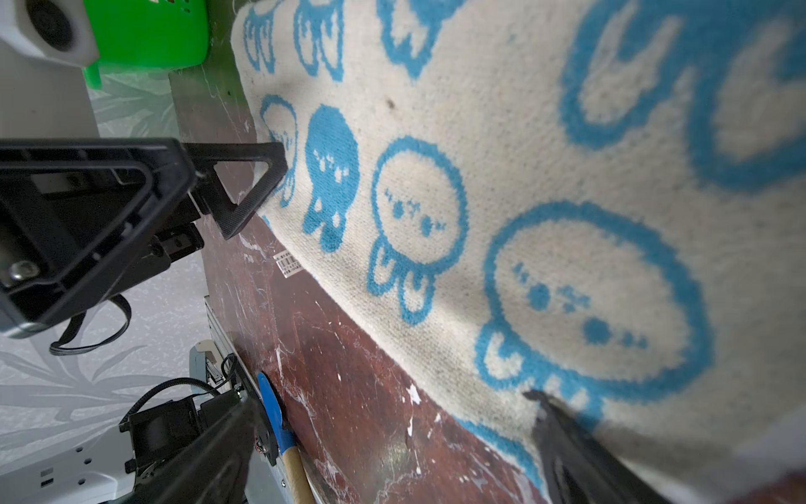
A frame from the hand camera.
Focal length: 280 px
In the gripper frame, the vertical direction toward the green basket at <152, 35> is up.
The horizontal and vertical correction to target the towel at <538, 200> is 4.2 centimetres right and 6.4 centimetres up.
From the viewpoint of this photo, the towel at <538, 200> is 8.0 centimetres away.
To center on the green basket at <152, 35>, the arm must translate left.
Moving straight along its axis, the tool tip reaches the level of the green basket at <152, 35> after 24.1 centimetres.
